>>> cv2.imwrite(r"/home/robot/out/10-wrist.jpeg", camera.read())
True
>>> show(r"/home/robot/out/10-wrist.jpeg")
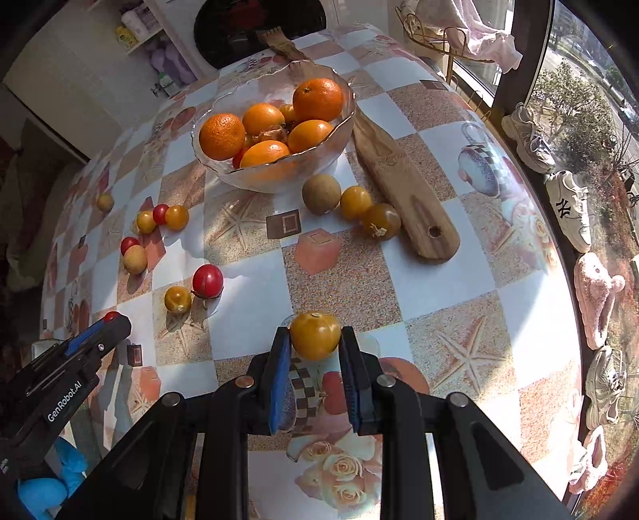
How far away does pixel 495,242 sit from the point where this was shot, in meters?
Looks like 0.12 meters.
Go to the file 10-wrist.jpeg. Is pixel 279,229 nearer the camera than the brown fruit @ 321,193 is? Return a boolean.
False
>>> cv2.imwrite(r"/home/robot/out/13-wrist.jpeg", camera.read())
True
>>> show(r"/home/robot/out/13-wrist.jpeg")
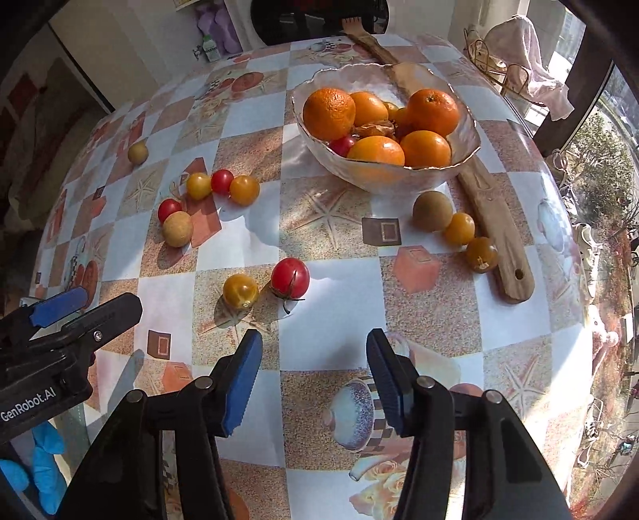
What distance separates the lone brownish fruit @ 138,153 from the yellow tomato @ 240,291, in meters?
Roughly 0.22 meters.
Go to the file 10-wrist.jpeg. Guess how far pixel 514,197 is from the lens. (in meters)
I'd estimate 0.12 meters.
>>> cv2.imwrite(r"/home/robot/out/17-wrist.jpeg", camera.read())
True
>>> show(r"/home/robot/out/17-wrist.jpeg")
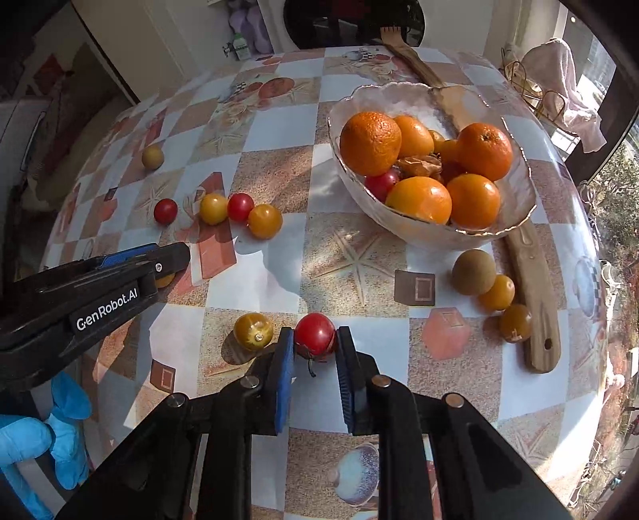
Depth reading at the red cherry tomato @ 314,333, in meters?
The red cherry tomato @ 314,333 sits about 0.11 meters away.
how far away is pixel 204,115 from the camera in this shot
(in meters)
Its depth is about 0.23 meters.
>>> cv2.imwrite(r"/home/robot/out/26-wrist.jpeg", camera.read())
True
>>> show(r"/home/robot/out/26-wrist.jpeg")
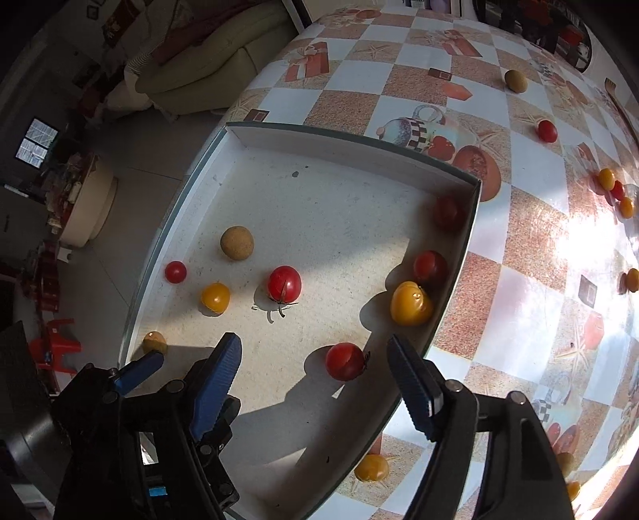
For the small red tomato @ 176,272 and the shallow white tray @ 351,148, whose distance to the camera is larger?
The small red tomato sits farther back.
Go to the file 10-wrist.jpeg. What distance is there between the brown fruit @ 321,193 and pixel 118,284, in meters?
approx 0.22 meters
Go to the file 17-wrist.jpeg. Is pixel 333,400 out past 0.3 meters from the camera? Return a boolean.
False
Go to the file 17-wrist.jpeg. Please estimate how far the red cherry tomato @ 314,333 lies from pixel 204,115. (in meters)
Looks like 0.28 meters.
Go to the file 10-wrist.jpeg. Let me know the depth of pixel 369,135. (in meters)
Somewhere near 0.16 meters.
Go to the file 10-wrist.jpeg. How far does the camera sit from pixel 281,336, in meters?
I'd say 0.11 meters.
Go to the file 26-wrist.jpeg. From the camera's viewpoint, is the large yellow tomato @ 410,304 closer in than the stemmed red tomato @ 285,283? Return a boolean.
True
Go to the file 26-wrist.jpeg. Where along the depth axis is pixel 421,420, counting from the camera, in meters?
About 0.07 meters.
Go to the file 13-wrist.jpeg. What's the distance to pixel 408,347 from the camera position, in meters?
That's 0.13 meters.
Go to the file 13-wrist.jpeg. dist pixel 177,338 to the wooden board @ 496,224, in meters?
Around 0.23 meters.
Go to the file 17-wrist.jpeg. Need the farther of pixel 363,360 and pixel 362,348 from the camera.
Pixel 362,348 is farther.
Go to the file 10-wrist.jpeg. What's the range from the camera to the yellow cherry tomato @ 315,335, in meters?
Roughly 0.11 meters from the viewpoint.
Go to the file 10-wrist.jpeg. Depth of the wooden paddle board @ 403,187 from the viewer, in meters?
0.15 meters or so.
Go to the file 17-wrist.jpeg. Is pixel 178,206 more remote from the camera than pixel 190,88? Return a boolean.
False
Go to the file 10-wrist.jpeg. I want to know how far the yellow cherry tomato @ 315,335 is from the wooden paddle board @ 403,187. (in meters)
Estimated: 0.11 meters.
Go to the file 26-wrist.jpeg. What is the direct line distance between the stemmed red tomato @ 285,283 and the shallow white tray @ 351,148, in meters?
Roughly 0.10 meters in a straight line.
